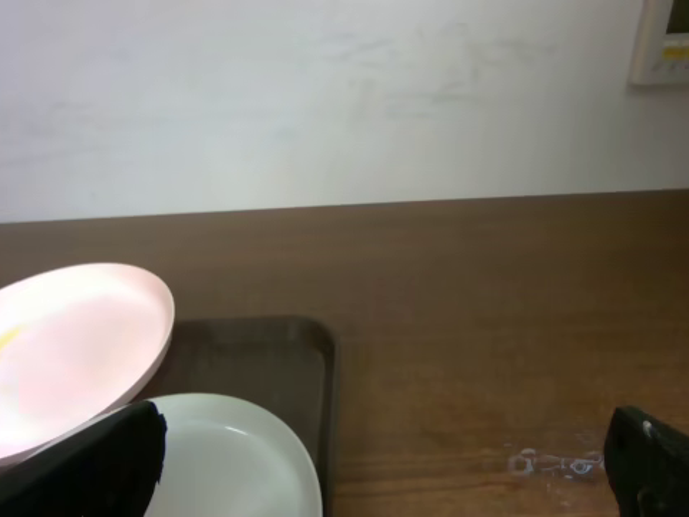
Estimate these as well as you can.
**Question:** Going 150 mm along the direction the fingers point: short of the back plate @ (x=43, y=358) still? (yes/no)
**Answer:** yes

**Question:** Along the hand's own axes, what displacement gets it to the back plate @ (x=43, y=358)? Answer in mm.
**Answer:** left: 273 mm, down: 157 mm, forward: 230 mm

